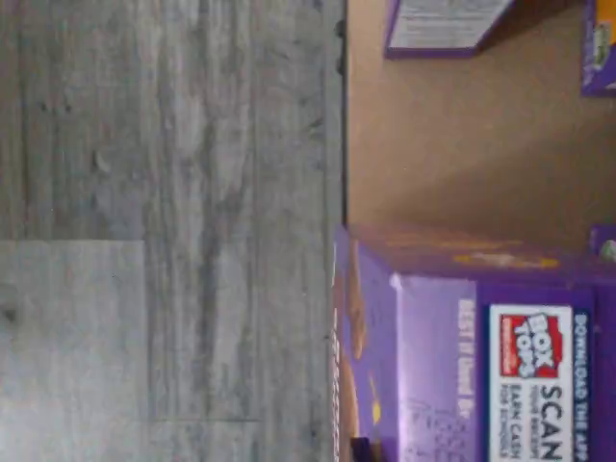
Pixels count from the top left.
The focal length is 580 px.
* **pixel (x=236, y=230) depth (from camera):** 392 mm.
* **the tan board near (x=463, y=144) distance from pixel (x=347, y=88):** 70 mm.
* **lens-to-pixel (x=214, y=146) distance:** 389 mm.
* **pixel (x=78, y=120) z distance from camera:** 391 mm.
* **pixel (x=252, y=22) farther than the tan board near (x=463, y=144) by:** 70 mm.
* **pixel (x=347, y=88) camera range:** 316 mm.
